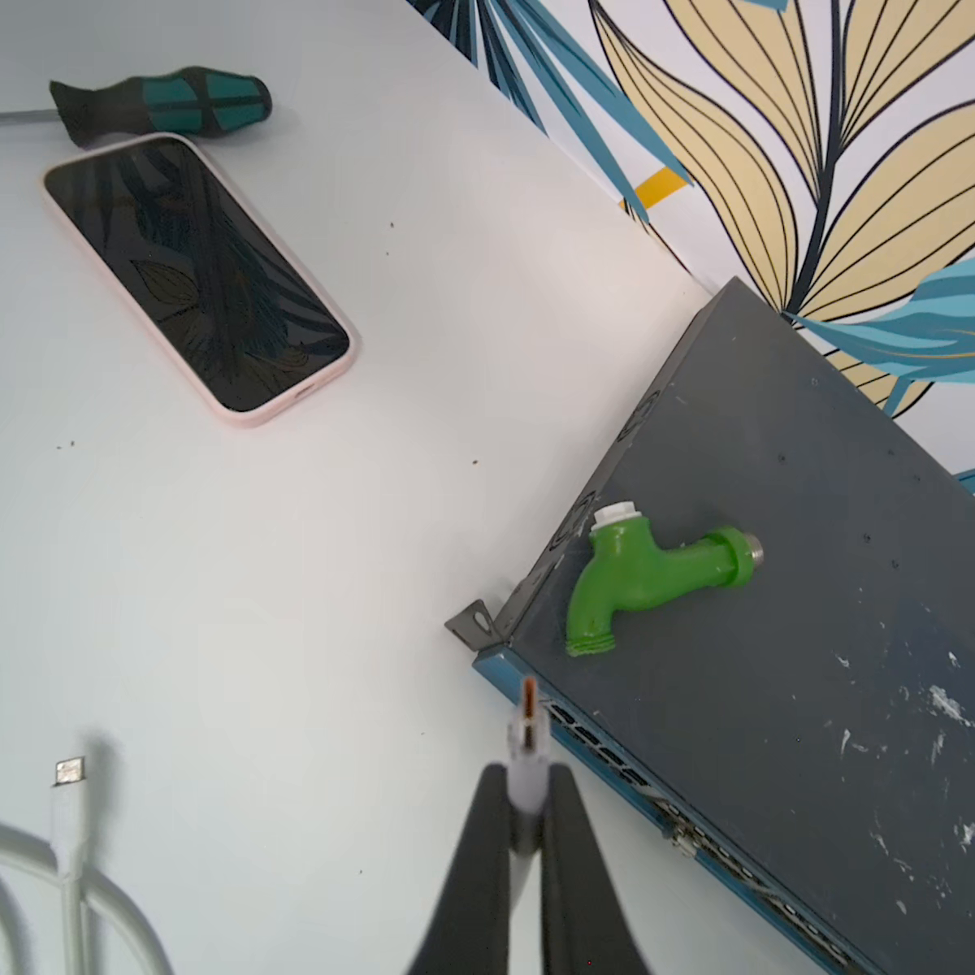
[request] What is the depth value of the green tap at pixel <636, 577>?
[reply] The distance from the camera to the green tap at pixel <636, 577> is 0.234 meters.
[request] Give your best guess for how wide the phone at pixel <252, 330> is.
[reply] The phone at pixel <252, 330> measures 0.075 meters across.
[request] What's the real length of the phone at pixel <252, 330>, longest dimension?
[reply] At full length, the phone at pixel <252, 330> measures close to 0.155 meters.
